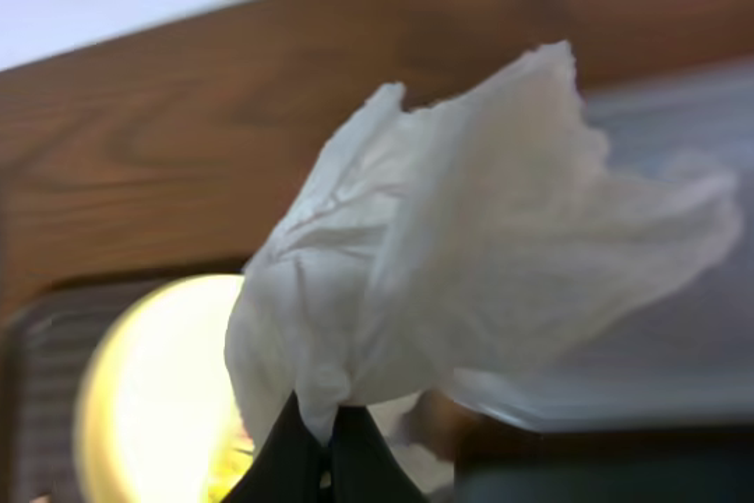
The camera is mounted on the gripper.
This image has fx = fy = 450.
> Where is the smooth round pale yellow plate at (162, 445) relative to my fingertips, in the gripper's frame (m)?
0.098 m to the left; 0.161 m down; 0.136 m forward
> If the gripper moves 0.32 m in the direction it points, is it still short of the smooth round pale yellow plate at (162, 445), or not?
no
